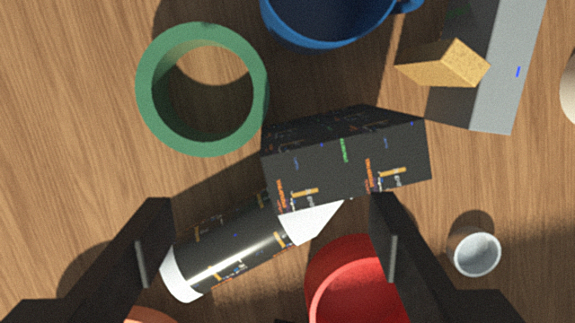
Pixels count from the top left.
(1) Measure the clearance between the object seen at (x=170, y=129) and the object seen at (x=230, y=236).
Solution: roughly 1.7 inches
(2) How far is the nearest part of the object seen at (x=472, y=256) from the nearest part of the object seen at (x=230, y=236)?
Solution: roughly 4.6 inches
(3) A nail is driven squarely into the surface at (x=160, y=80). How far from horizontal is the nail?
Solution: roughly 0°
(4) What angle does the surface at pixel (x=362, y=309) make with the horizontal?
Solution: roughly 0°
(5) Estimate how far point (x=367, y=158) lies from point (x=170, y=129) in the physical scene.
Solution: roughly 6.0 inches
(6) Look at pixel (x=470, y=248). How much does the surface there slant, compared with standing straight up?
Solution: roughly 90°
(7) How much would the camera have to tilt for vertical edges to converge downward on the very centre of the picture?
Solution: roughly 13°
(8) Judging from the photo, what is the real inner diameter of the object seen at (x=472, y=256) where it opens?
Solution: roughly 1.6 inches
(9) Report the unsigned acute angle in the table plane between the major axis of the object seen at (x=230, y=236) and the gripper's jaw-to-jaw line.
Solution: roughly 26°
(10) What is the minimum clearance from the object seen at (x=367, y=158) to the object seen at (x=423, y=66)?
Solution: roughly 1.7 inches
